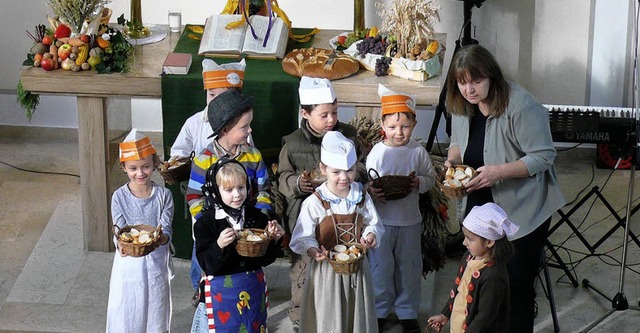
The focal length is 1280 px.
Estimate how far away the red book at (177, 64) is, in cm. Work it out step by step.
Endpoints: (163, 64), (191, 64)
Real span: about 16.5 cm
Apparent span = 191 - 163 = 28 px
Distance = focal length * real span / apparent span = 1280 * 16.5 / 28 = 754.3 cm
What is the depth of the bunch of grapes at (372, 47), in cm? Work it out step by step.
Endpoints: (356, 47), (388, 44)
Real span: about 18.9 cm
Apparent span = sqrt((388 - 356)^2 + (47 - 44)^2) = 32 px
Distance = focal length * real span / apparent span = 1280 * 18.9 / 32 = 756.0 cm
